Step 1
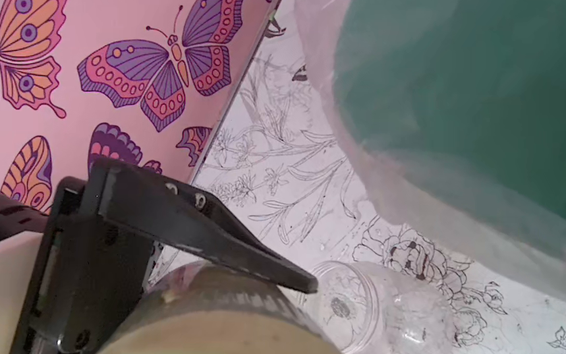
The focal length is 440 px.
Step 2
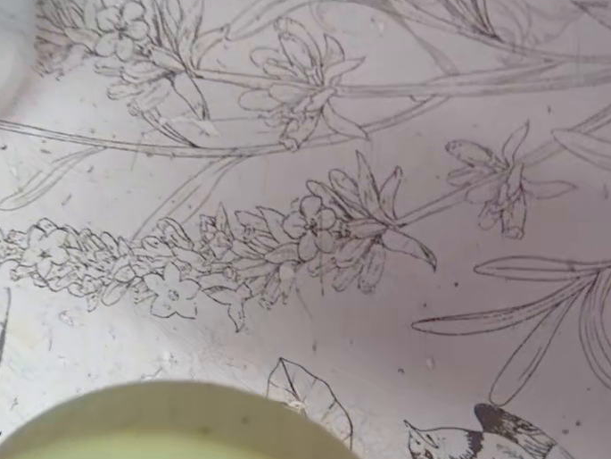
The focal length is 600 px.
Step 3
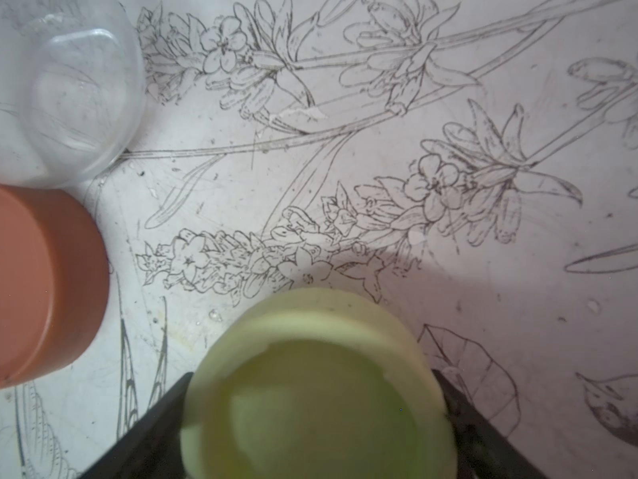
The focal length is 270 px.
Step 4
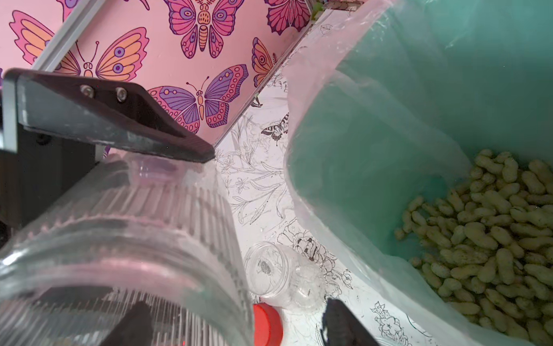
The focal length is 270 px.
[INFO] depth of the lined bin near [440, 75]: 0.277 m
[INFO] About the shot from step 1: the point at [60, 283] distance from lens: 0.154 m
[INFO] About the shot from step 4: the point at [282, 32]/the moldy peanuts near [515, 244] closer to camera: the moldy peanuts near [515, 244]
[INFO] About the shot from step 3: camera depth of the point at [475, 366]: 0.098 m
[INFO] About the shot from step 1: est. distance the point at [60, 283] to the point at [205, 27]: 0.604 m
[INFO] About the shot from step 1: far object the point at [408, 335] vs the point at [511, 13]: the point at [408, 335]
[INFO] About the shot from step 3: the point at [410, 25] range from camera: 0.101 m
